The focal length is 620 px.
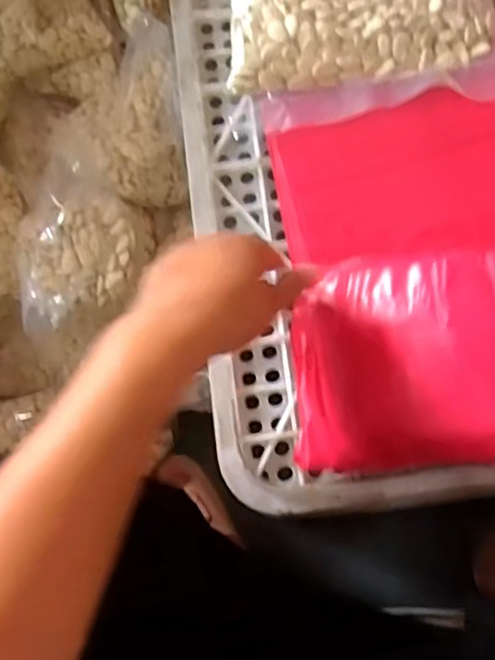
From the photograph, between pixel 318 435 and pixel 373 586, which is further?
pixel 373 586

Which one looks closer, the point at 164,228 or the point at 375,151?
the point at 375,151

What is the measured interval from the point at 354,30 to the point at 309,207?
164 mm

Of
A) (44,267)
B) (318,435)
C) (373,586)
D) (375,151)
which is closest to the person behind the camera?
(318,435)

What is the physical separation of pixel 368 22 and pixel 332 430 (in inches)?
14.09

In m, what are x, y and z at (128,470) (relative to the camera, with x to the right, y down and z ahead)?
(-0.060, 0.072, 0.317)

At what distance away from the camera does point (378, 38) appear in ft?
1.80

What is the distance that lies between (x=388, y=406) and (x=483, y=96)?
278 mm

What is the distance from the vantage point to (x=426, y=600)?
0.72 meters

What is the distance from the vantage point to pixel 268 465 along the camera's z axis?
48.3 centimetres

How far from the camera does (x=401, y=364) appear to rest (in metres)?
0.41

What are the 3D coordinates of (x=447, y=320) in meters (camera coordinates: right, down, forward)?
(0.130, -0.006, 0.398)

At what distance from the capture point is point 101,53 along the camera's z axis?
0.69m

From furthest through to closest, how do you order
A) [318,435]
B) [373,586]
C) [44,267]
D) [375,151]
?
[373,586] → [44,267] → [375,151] → [318,435]

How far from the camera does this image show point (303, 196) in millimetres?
528

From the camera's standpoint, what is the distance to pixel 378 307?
0.43 metres

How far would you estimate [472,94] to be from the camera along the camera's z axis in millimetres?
513

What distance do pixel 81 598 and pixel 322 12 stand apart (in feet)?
1.64

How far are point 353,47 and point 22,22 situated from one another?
322 millimetres

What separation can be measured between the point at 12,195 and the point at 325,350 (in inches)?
16.66

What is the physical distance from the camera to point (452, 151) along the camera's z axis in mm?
524

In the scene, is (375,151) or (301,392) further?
(375,151)

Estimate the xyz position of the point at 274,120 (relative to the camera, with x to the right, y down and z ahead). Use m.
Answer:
(0.024, -0.178, 0.543)
